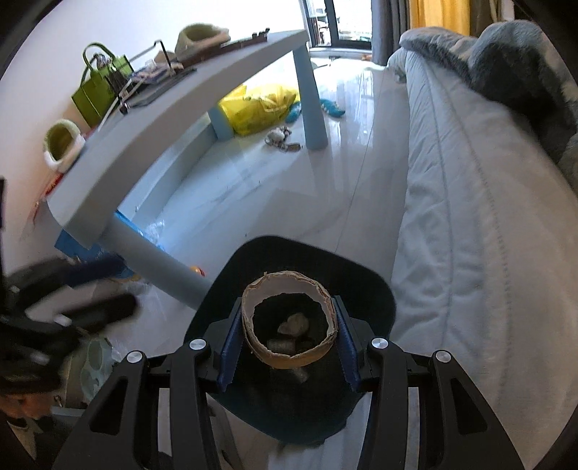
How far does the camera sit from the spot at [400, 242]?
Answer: 11.8 inches.
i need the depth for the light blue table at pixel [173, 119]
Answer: 8.8 inches.
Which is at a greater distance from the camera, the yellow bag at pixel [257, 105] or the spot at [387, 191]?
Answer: The yellow bag at pixel [257, 105].
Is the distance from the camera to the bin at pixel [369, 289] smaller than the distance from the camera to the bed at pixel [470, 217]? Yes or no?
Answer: No.
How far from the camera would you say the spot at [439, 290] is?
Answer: 5.3 inches.
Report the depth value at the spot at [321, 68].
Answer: 49.4 inches.
